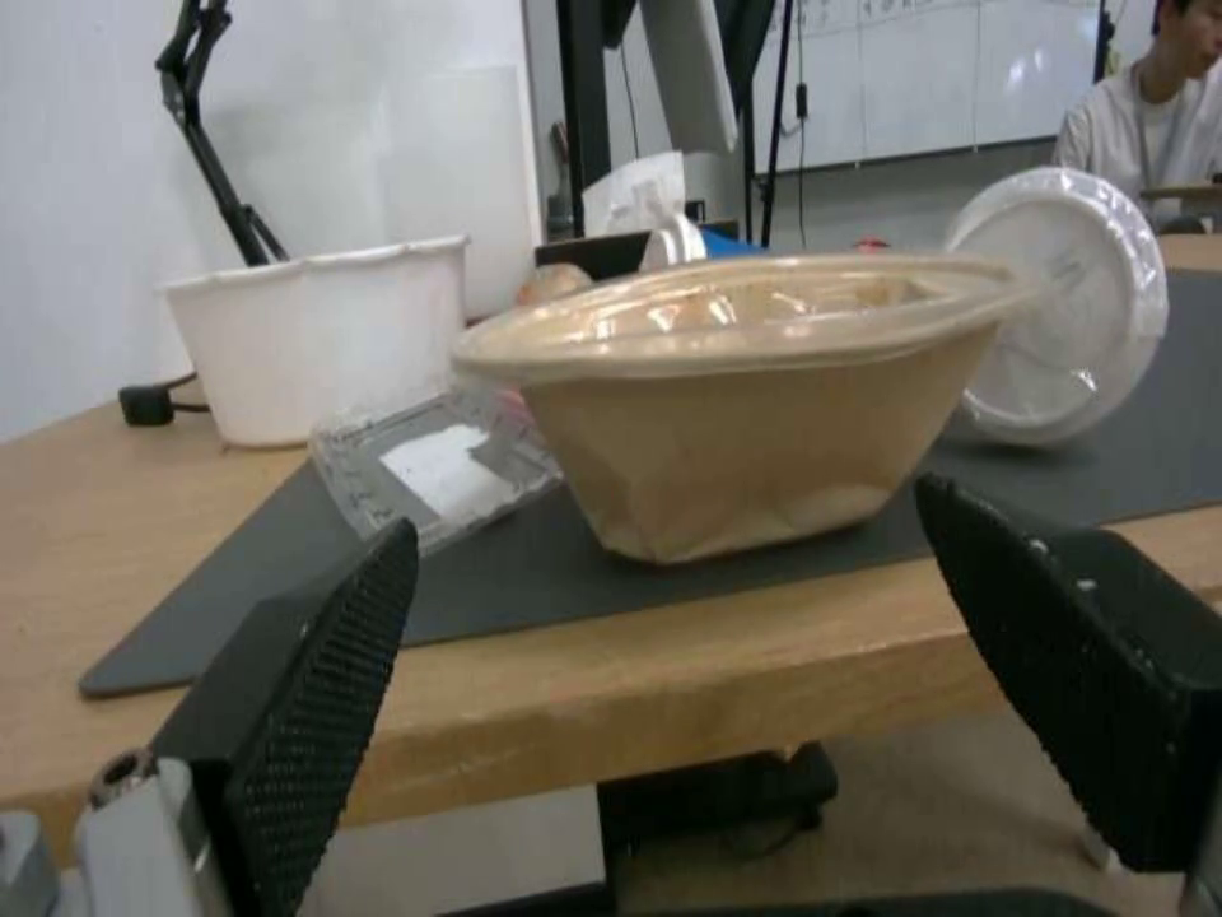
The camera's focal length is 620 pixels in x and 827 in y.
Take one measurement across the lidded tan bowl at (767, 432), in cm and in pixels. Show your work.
True size: about 11.7 cm
Edge pixels: (732, 259), (789, 540)
Apparent size = sqrt((789 - 732)^2 + (540 - 259)^2) = 287 px
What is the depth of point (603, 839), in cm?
100.8
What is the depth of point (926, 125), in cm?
248.7
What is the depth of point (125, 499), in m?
0.358
